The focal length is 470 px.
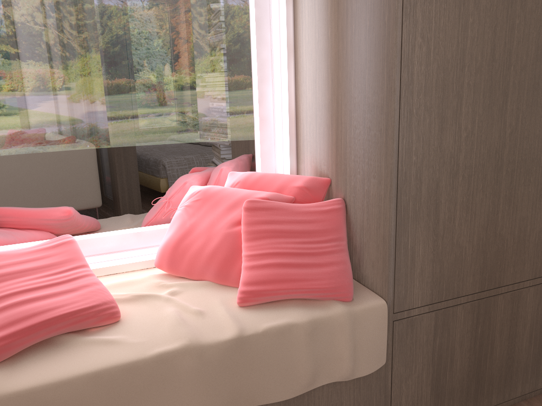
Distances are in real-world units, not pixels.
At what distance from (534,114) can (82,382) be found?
1469 millimetres

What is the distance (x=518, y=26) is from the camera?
1.36 meters

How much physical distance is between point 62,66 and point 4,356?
95 cm

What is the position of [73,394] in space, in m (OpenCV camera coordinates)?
(-0.45, 0.43, 1.06)

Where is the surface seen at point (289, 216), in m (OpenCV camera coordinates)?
(0.06, 0.04, 1.48)

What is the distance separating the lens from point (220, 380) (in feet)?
3.93

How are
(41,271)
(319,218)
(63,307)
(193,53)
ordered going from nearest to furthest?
(63,307), (41,271), (319,218), (193,53)

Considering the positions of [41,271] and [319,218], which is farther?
[319,218]

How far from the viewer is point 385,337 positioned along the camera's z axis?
139 centimetres

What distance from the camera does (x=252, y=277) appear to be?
1.37 m

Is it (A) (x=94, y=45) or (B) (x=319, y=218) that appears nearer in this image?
(B) (x=319, y=218)

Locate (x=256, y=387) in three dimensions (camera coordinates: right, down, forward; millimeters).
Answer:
(-37, 491, 1245)

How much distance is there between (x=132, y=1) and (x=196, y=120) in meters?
0.45

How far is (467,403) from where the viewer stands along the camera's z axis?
1.61 m

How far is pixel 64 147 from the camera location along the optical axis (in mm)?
1621

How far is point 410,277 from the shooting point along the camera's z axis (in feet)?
4.58

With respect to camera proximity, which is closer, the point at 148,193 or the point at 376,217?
the point at 376,217

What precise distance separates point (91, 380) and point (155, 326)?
0.22 metres

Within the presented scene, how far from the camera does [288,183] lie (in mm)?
1625

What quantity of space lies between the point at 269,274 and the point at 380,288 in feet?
1.11

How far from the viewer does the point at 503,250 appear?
152 cm

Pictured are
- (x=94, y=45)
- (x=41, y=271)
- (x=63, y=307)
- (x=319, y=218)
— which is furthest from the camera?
(x=94, y=45)

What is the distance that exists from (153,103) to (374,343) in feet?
3.66
